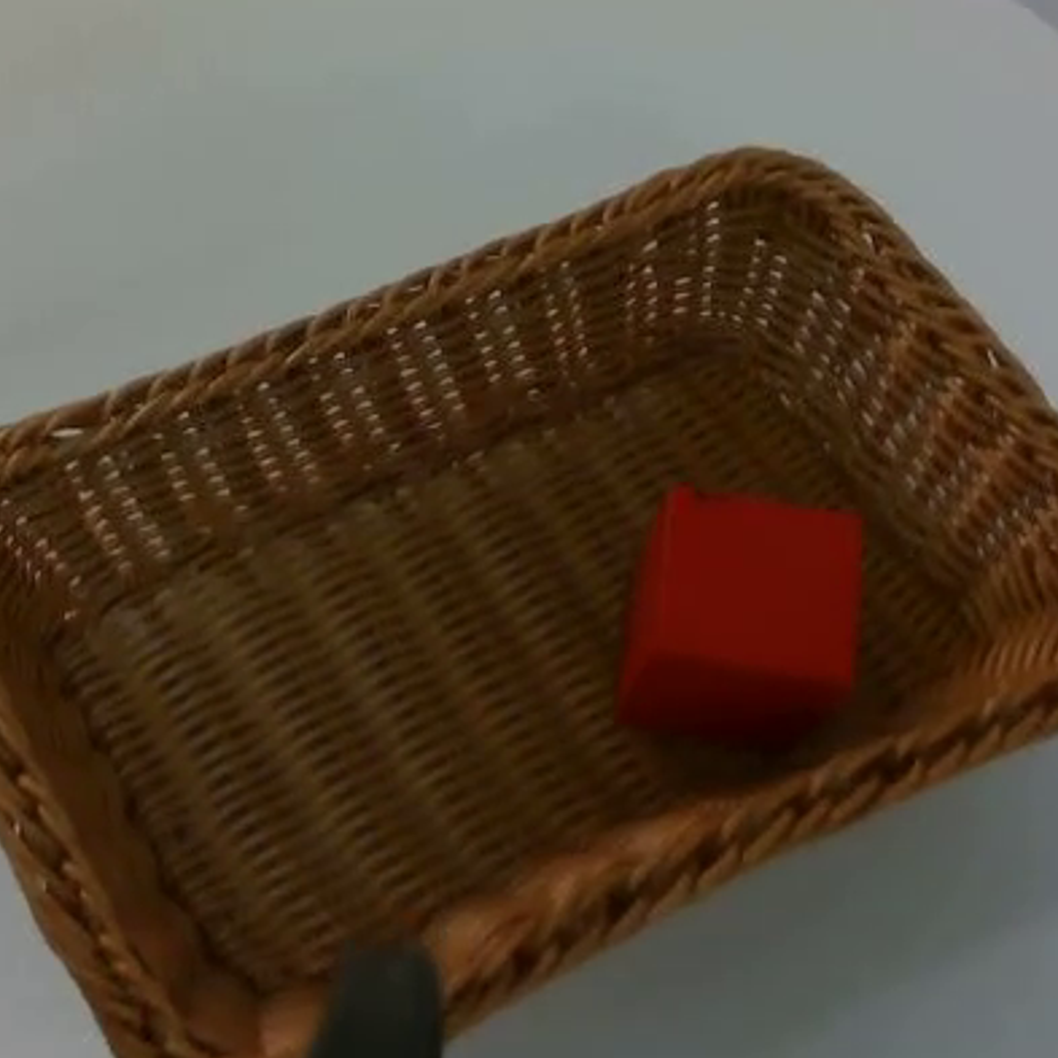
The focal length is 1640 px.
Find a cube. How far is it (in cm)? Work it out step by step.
Pixel: (741, 612)
Edge pixels: (726, 741), (763, 496)
Size in the image = sqrt((763 - 726)^2 + (741 - 496)^2) = 248 px
Real size: about 6.6 cm
Distance = focal length * real size / size in the image = 1640 * 6.6 / 248 = 43.6 cm
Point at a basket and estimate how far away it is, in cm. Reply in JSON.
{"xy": [36, 808], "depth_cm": 37.9}
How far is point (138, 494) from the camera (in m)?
0.447
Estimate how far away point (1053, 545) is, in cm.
44.2
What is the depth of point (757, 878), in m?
0.443
